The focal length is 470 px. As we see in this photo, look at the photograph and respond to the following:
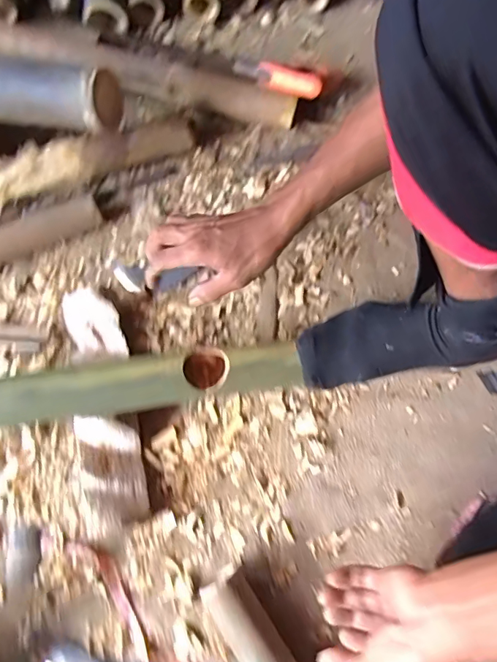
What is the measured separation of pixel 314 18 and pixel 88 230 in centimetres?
52.5

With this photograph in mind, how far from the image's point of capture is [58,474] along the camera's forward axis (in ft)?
1.927

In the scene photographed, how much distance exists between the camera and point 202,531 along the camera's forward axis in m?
0.558

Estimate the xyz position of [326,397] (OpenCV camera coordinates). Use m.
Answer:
(0.099, 0.085, 0.597)

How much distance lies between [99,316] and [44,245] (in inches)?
7.06

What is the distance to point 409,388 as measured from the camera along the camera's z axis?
0.596 m

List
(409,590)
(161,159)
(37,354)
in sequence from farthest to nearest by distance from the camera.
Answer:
1. (161,159)
2. (37,354)
3. (409,590)

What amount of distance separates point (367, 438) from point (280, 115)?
478 millimetres

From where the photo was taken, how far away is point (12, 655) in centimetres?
52.4

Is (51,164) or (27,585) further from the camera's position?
(51,164)

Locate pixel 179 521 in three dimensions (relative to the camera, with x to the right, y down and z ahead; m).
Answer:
(-0.081, 0.222, 0.557)

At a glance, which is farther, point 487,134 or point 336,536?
point 336,536

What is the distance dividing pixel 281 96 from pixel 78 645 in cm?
74.9

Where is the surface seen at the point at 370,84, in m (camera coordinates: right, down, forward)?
(0.195, -0.394, 0.741)

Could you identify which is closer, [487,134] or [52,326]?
[487,134]

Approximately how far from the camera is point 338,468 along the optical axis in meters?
0.570

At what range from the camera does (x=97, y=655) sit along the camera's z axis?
1.696 ft

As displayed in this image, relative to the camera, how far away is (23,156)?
26.28 inches

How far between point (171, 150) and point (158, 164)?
3.0 cm

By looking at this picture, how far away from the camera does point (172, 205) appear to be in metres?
0.703

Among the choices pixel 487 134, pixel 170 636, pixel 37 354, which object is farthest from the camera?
pixel 37 354

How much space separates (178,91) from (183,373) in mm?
444

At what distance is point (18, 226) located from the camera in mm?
674
